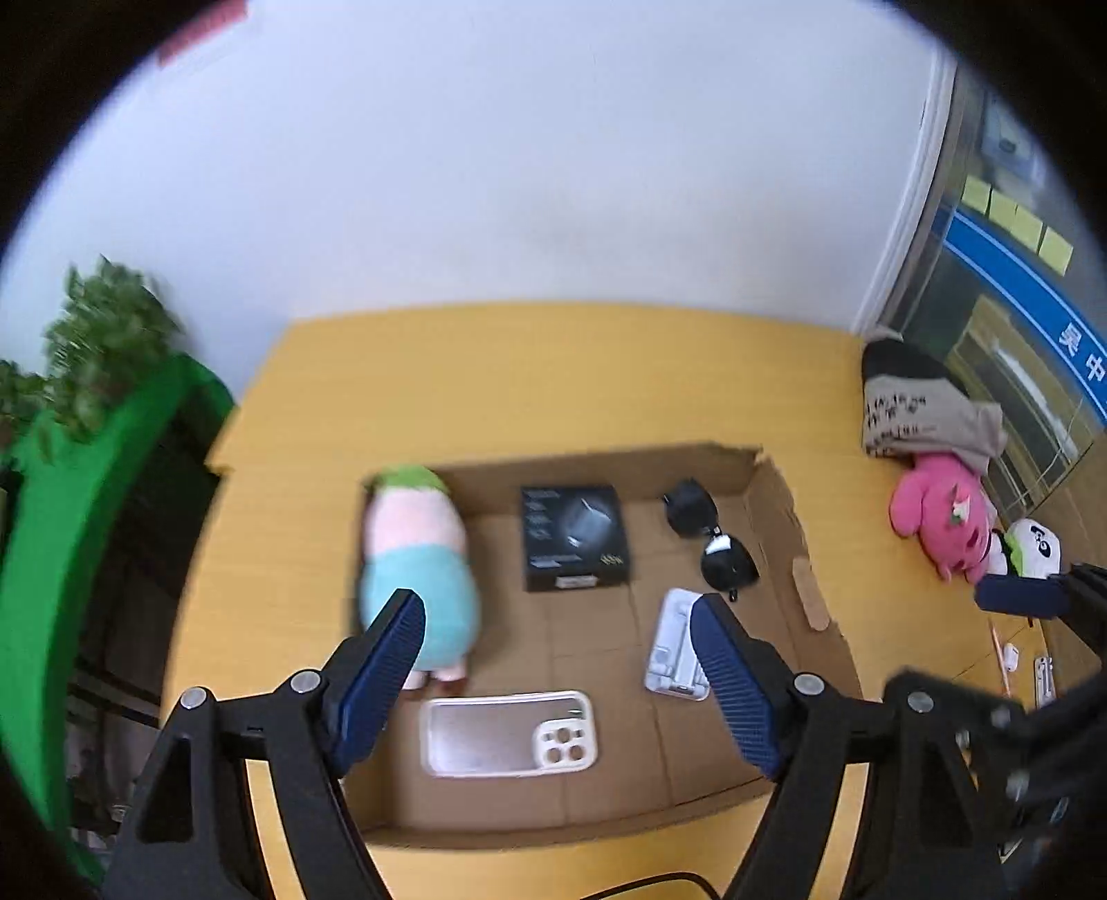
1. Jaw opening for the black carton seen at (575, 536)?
0.100m
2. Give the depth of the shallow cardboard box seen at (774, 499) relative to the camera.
0.428m
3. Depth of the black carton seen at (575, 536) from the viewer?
0.403m
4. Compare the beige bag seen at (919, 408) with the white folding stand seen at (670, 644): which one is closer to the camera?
the white folding stand
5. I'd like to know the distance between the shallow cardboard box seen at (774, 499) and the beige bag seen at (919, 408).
0.392m
